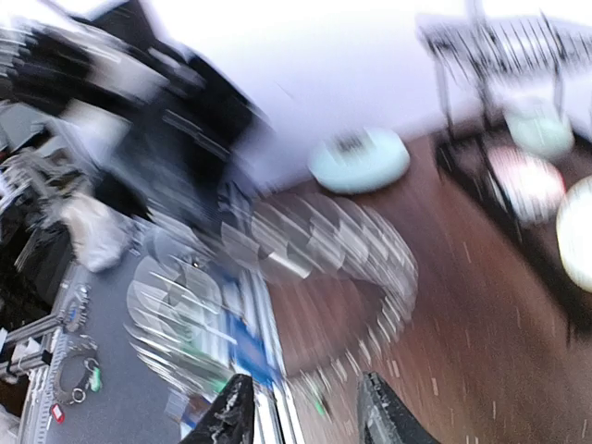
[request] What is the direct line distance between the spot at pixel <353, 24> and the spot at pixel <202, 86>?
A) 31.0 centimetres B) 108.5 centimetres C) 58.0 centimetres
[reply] C) 58.0 centimetres
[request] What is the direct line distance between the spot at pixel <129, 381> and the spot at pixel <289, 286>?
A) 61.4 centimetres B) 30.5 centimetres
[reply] B) 30.5 centimetres
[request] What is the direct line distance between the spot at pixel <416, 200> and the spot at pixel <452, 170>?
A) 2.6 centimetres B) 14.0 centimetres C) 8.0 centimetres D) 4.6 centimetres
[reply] C) 8.0 centimetres
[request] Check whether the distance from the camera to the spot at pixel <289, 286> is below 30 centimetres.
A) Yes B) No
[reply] B) No
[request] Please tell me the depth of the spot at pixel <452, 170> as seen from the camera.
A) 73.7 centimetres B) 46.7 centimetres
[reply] B) 46.7 centimetres
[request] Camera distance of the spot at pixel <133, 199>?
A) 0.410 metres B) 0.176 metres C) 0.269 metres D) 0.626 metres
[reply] B) 0.176 metres
